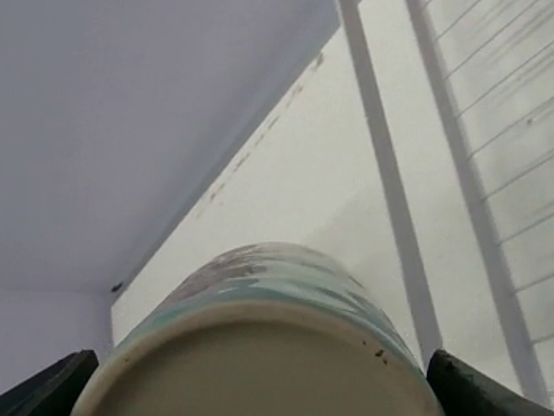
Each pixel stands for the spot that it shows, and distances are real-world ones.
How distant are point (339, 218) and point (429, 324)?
9.53 inches

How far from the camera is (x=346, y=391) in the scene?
0.322ft

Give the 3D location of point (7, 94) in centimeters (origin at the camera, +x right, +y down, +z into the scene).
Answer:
(-25.9, -10.8, 60.0)

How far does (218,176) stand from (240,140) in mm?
53

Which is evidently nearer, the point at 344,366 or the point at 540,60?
the point at 344,366

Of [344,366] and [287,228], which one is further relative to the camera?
[287,228]

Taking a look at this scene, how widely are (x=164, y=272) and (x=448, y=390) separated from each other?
75.5 centimetres

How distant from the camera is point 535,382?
334mm

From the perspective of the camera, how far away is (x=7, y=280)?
3.210 ft

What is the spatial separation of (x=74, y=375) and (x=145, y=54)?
50.1cm

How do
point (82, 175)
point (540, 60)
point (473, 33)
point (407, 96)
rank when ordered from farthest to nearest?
point (82, 175) > point (407, 96) > point (473, 33) > point (540, 60)

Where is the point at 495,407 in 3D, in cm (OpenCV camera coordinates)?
(3.6, 3.3, 9.8)

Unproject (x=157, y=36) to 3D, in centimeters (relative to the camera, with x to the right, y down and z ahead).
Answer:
(-10.6, -15.1, 56.6)

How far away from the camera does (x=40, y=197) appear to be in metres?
0.773

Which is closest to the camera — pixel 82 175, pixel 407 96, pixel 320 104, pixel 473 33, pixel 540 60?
pixel 540 60

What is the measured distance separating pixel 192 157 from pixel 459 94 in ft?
1.321

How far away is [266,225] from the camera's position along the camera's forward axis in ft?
2.021

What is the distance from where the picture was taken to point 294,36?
591 millimetres

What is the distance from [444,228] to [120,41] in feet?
1.094

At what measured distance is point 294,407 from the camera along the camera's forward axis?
98 mm

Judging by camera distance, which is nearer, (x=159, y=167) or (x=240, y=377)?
(x=240, y=377)

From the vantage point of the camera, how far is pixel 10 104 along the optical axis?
613 mm

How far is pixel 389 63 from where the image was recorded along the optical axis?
479 millimetres
